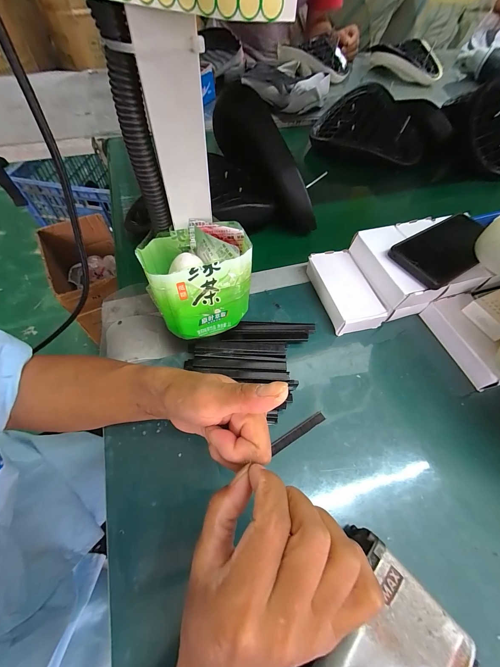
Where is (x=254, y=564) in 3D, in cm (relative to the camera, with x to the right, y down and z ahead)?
(0.2, 10.5, 11.4)

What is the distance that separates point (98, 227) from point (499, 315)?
1.344 meters

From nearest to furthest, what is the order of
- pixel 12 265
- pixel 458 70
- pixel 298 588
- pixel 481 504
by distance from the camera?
pixel 298 588 → pixel 481 504 → pixel 458 70 → pixel 12 265

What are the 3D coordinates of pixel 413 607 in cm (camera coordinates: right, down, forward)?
(11.8, 19.9, 18.4)

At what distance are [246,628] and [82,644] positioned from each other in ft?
1.227

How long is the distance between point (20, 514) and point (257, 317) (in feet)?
1.269

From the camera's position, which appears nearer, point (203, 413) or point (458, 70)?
point (203, 413)

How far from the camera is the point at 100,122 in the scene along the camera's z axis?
68.8cm

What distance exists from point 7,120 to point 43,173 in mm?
693

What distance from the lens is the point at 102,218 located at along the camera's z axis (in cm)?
111.9

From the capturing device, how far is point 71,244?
1.049 metres

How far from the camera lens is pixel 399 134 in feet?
2.030

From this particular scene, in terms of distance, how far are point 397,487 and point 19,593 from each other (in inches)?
15.88

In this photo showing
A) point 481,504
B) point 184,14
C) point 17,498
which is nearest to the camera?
point 184,14

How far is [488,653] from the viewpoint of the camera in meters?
0.202

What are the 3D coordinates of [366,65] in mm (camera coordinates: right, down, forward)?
(453, -1039, 1072)

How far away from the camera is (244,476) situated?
0.511ft

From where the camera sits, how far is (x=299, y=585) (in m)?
0.112

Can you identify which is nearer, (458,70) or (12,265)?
(458,70)

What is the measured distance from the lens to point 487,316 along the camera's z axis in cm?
33.4

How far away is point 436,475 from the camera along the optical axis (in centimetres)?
27.2

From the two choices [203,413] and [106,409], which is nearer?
[203,413]

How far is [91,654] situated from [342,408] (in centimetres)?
41.8
